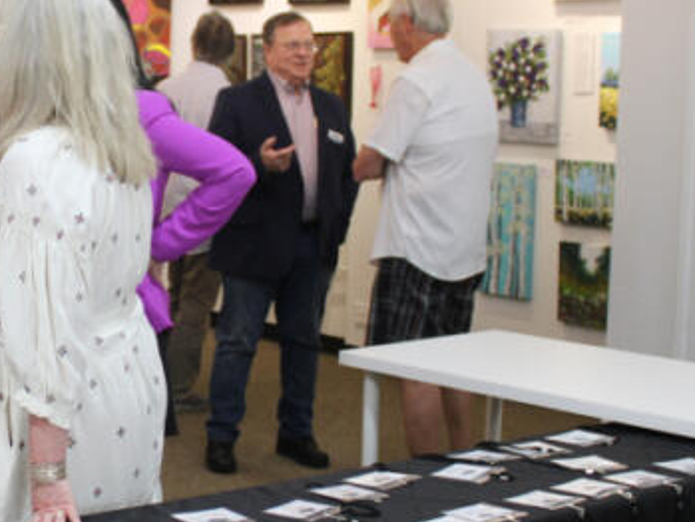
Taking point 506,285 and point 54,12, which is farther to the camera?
point 506,285

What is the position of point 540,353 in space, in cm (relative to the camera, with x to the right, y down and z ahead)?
(48, 23, 374)

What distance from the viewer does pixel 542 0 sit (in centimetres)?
703

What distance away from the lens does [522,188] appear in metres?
7.14

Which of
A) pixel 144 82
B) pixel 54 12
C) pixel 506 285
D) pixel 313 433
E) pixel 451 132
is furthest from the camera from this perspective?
pixel 506 285

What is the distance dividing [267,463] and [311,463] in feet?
0.56

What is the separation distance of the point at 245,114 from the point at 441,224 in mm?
895

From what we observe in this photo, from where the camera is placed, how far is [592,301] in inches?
270

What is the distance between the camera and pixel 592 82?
268 inches

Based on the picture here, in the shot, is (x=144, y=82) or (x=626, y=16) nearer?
(x=144, y=82)

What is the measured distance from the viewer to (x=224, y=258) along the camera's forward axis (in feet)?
17.7

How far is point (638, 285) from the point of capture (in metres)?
5.21

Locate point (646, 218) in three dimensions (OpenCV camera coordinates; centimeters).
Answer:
(103, -15, 517)

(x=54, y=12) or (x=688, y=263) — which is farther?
(x=688, y=263)

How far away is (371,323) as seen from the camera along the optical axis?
16.6 ft

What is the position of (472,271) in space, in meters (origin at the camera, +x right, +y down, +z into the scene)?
(0.42, 0.04, 5.02)

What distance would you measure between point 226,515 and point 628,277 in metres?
3.16

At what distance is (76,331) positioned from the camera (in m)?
2.36

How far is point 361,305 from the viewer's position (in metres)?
8.14

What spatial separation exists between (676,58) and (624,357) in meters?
1.61

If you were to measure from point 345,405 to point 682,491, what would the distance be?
4263mm

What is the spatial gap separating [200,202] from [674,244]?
7.46 feet

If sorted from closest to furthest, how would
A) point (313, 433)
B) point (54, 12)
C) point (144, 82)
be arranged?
1. point (54, 12)
2. point (144, 82)
3. point (313, 433)
